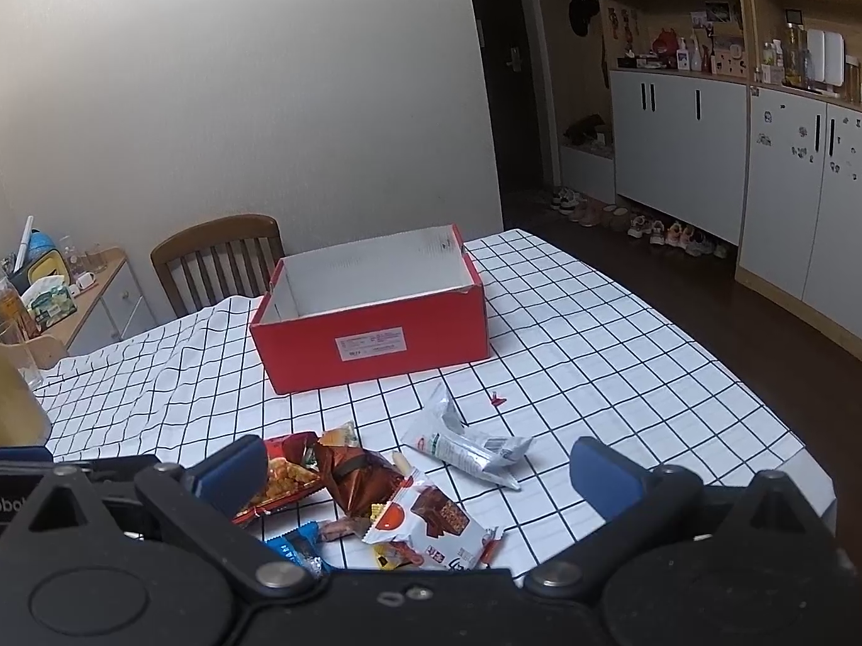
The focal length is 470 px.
Could you tell me the width of the red box near x=397, y=303?
0.274 meters
closer to camera: the red box near x=397, y=303 or the white packet near x=436, y=431?
the white packet
